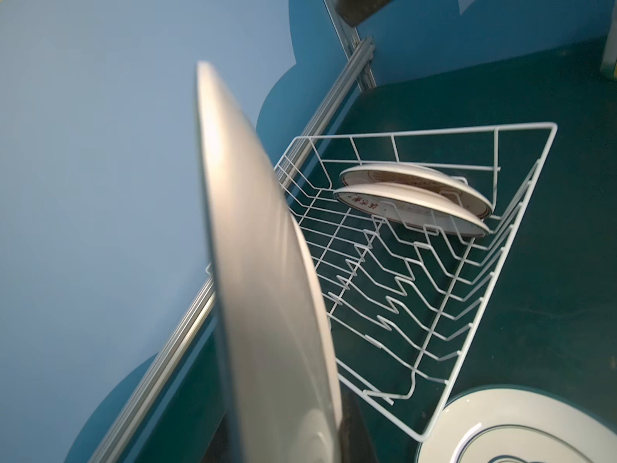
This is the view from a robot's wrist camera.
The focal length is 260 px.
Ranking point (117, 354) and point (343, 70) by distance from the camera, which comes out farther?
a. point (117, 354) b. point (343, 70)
b
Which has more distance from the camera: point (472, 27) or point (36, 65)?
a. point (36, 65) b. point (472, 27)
b
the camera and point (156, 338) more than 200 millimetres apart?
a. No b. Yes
b
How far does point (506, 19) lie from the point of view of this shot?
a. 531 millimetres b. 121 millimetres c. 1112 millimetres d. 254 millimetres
a
